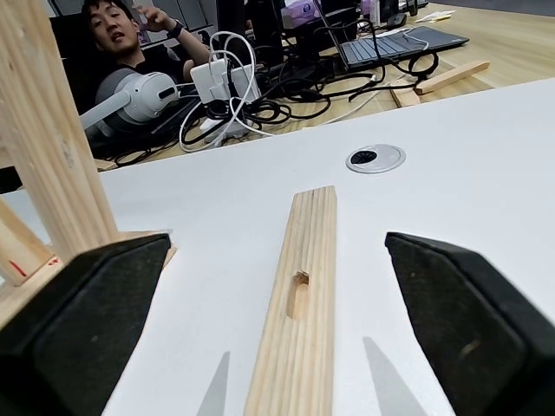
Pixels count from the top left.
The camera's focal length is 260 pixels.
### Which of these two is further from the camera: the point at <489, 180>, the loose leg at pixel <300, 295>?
point at <489, 180>

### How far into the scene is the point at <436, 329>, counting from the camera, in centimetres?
7.0

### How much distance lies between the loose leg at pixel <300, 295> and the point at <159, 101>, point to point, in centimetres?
57.1

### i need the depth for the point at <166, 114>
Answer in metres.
0.609

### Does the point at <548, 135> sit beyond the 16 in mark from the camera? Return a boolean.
false

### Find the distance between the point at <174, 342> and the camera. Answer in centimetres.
17.2

